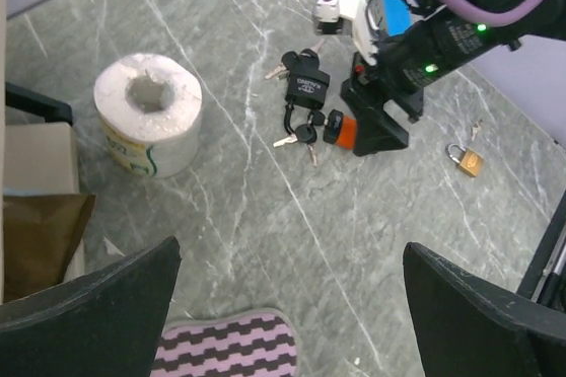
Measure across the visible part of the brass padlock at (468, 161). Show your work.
Actual size: about 5.4 cm
Endpoints: (448, 151), (480, 168)
Size in the image = sqrt((480 - 448)^2 + (168 - 151)^2) = 36 px
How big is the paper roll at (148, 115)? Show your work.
Actual size: about 12.6 cm
Endpoints: (148, 54), (148, 175)
Size in the image = 175 - 54 = 121 px
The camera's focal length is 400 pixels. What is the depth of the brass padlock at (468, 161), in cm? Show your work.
Depth = focal length * actual size / size in the image = 400 * 5.4 / 36 = 60.0 cm
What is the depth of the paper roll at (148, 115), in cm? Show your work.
Depth = focal length * actual size / size in the image = 400 * 12.6 / 121 = 41.7 cm
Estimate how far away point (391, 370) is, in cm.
45.9
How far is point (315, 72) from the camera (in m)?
0.539
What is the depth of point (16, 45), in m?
0.457
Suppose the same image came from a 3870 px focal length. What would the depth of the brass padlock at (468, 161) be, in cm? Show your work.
Depth = focal length * actual size / size in the image = 3870 * 5.4 / 36 = 580.5 cm
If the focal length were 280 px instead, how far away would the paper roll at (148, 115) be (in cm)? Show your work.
Depth = focal length * actual size / size in the image = 280 * 12.6 / 121 = 29.2 cm
